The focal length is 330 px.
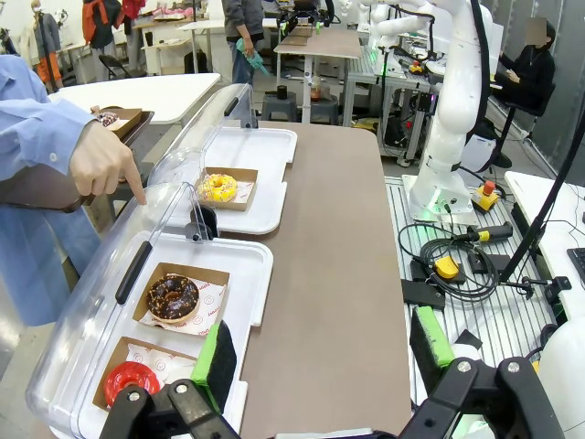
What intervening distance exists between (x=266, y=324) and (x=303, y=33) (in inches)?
99.30

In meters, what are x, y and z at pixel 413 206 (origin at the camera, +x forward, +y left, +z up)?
(1.004, -0.386, 0.057)

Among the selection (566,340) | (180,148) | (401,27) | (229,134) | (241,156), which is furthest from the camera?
(401,27)

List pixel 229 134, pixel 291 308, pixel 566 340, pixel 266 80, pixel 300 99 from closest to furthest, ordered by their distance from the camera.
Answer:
pixel 566 340
pixel 291 308
pixel 229 134
pixel 300 99
pixel 266 80

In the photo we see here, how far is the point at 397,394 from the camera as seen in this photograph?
1.480 feet

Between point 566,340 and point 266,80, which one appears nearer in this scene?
point 566,340

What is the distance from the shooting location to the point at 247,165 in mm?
871

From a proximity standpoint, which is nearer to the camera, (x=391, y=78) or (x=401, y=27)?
(x=401, y=27)

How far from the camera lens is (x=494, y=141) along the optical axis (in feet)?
6.45

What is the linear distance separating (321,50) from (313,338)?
193.0 centimetres

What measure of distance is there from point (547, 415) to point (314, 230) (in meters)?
0.65

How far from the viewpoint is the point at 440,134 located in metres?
0.85

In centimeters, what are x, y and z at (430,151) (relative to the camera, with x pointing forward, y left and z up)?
(89.6, -40.7, 21.3)

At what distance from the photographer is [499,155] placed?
2633mm

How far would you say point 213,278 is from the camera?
583mm

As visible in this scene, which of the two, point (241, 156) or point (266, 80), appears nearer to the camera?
point (241, 156)

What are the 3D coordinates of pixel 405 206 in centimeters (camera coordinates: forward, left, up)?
(102.0, -36.4, 5.7)

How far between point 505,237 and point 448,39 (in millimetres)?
1701

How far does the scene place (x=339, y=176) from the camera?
0.86 metres

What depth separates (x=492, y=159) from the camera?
2122 millimetres

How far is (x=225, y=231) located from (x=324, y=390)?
380 mm

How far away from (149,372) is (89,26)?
4.27m

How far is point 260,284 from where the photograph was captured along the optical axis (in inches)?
22.55
